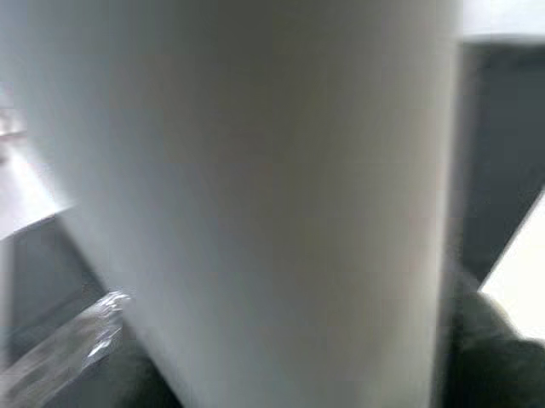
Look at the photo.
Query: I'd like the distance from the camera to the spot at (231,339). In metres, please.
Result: ~0.056 metres
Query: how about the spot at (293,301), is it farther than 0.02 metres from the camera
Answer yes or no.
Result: yes
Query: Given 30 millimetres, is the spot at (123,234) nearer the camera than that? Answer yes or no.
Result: no
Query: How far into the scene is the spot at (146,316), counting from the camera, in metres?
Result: ~0.060 metres
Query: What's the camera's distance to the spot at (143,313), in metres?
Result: ~0.060 metres
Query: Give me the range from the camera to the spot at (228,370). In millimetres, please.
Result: ~60 millimetres
